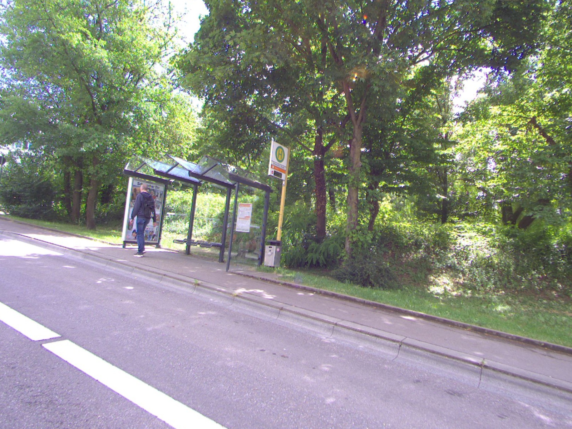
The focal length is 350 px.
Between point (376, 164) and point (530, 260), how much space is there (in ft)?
19.1

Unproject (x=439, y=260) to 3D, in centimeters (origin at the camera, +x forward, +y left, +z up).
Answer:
(1193, -534, -153)

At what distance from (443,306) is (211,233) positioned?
1185 centimetres

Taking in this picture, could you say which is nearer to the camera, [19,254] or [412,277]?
[19,254]

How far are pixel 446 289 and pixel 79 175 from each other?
19.5 metres

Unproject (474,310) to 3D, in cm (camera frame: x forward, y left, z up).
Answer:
(770, -425, -207)

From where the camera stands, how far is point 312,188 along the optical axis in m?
16.9

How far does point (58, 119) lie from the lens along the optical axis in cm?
1482

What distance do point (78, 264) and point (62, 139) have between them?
7.99 m

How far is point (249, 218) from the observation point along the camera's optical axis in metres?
10.6

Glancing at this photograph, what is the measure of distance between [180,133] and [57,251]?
45.8 ft

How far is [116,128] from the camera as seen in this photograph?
17.0 meters

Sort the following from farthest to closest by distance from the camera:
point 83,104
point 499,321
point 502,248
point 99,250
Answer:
point 83,104 > point 502,248 > point 99,250 > point 499,321

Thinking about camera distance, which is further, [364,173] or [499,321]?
[364,173]

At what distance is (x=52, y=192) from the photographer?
19.9m

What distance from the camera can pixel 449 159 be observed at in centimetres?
1122

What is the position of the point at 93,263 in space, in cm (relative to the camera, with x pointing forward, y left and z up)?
(879, 467, -116)

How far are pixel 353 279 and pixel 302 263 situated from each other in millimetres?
3216

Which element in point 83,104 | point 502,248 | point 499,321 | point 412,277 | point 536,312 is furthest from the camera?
point 83,104

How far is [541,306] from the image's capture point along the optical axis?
869 cm

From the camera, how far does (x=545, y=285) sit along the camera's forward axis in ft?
31.5

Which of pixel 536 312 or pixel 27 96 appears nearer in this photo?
pixel 536 312

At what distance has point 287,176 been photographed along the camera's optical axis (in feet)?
33.5
